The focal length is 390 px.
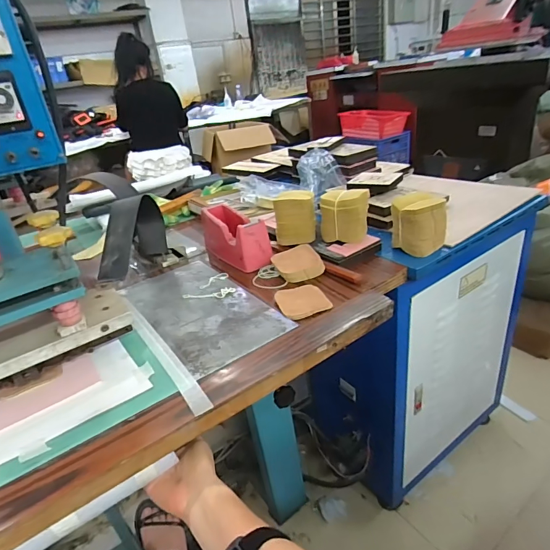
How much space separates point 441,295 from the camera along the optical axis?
2.855ft

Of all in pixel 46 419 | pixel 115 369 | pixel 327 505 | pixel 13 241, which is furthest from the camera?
pixel 327 505

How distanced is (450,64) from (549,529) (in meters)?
1.933

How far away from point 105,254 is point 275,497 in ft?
2.535

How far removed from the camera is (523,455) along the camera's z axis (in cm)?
121.4

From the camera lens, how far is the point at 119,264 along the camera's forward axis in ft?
2.193

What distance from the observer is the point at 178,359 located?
55.4cm

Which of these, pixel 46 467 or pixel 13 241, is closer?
pixel 46 467

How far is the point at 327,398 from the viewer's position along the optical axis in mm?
1089

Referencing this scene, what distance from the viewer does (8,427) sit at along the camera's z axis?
18.74 inches

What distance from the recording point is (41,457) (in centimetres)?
43.2

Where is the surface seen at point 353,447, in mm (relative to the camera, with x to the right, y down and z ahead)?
(208, 459, 1041)

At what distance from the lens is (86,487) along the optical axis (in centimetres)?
40.7

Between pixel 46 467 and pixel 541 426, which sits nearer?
pixel 46 467

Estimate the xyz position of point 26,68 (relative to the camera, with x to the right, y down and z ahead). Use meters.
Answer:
(-0.388, -0.322, 0.609)

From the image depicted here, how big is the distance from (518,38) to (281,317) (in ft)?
5.659

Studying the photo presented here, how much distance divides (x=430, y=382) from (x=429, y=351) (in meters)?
0.086

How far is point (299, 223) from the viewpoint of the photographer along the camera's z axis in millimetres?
801

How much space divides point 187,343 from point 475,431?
1118mm

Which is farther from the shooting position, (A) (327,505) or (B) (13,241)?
(A) (327,505)

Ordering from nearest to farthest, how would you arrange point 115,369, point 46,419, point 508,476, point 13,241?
1. point 46,419
2. point 115,369
3. point 13,241
4. point 508,476

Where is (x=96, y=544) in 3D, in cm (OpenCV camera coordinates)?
(-49.6, 74.9, 108.8)

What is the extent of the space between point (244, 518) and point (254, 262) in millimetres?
458
